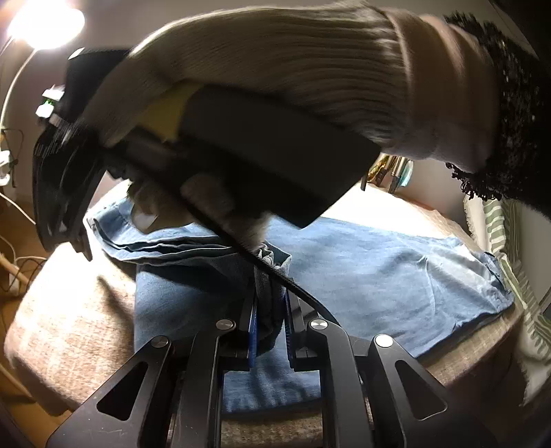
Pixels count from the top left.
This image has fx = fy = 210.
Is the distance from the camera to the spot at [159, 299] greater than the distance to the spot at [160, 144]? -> Yes.
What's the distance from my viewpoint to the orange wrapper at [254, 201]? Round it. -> No orange wrapper in this image.
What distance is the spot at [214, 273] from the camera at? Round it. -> 7 inches.
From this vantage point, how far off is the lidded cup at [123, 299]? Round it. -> Not in the image.
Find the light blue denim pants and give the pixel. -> [378, 275]
